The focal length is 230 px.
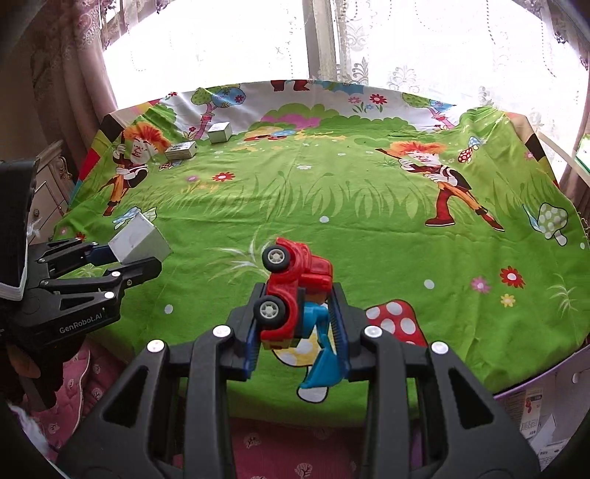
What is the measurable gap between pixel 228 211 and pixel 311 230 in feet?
0.351

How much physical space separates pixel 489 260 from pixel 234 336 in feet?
0.782

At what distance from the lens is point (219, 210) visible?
27.1cm

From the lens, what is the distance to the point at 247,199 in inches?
11.02

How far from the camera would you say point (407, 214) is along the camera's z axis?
0.763 ft

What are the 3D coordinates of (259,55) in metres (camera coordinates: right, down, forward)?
(-0.111, -0.497, 0.501)

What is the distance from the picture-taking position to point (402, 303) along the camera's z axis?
15.9 centimetres

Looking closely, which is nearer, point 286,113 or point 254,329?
point 254,329

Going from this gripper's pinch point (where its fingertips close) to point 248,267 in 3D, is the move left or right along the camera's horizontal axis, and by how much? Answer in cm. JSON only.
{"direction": "left", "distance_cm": 4.7}

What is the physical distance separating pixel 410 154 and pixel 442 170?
0.229 feet

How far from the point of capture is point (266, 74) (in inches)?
21.35

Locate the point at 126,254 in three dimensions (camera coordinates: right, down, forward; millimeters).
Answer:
(-136, 20, 141)

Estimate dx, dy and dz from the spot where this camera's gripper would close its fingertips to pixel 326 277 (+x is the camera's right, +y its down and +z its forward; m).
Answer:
(0.012, -0.014, -0.025)

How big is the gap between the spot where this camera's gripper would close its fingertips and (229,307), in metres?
0.076

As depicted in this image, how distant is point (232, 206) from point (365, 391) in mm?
243

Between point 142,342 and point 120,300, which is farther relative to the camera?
point 142,342

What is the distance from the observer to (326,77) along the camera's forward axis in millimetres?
513

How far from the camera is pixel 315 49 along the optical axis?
0.472 m

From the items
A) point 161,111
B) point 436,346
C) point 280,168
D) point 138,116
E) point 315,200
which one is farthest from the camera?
point 161,111

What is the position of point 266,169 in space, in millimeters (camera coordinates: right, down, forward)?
(-50, -92, 339)

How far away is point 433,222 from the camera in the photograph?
0.221m

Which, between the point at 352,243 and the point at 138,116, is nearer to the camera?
the point at 352,243

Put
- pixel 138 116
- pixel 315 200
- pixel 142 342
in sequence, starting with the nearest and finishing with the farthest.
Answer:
pixel 142 342, pixel 315 200, pixel 138 116

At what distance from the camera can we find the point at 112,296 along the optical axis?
100mm

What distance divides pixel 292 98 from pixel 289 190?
369 millimetres

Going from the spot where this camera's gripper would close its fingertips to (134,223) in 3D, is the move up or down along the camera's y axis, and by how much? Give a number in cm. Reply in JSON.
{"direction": "up", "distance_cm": 4.1}

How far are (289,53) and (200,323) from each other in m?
0.659
